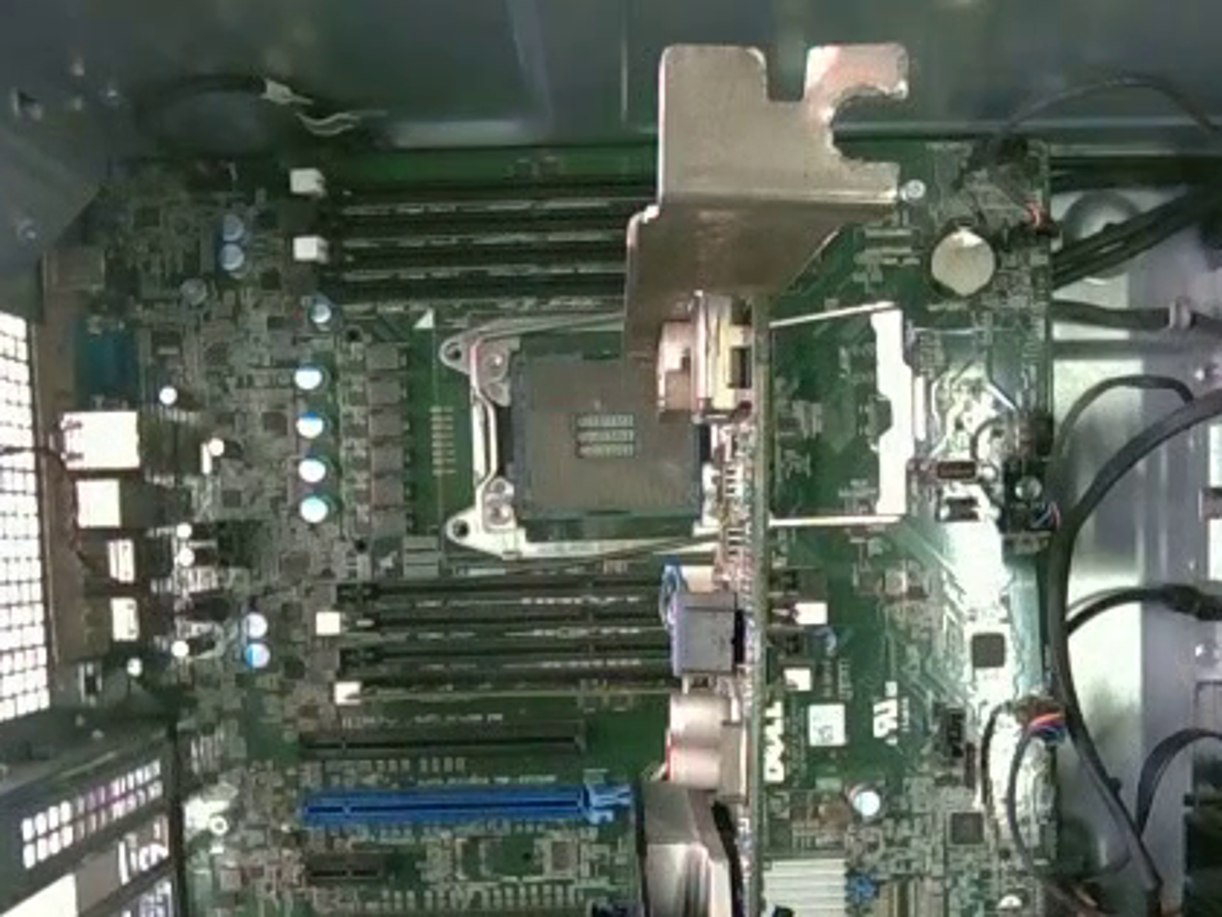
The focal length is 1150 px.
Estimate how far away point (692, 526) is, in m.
0.36
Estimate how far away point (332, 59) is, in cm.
29.1
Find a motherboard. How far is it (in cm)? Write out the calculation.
Position in the image: (404, 532)
Edge pixels: (77, 633), (1034, 596)
Size in the image = √((1034 − 77)² + (633 − 596)²) = 958 px
True size ≈ 30.0 cm
Depth = focal length × true size ÷ size in the image = 1150 × 30.0 ÷ 958 = 36.0 cm
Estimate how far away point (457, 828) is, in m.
0.37
